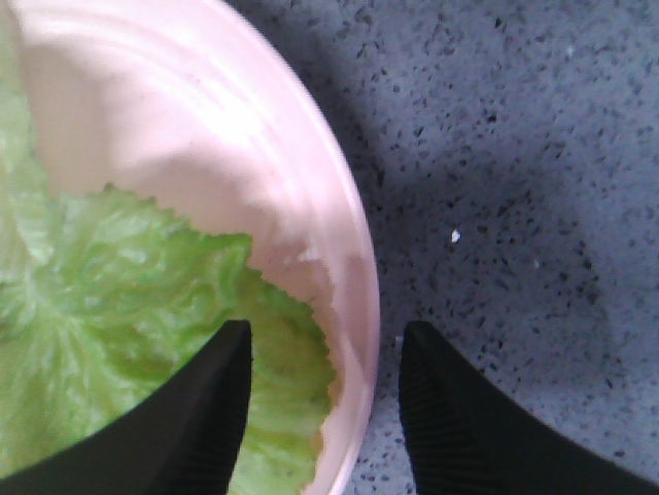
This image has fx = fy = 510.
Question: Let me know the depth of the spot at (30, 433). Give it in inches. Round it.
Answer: 6 in

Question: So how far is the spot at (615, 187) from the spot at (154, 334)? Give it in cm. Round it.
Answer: 13 cm

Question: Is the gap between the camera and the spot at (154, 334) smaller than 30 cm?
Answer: yes

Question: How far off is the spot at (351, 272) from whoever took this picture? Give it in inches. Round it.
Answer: 5 in

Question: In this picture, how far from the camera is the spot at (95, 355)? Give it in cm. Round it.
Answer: 14 cm

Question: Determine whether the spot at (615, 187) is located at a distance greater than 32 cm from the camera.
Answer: no

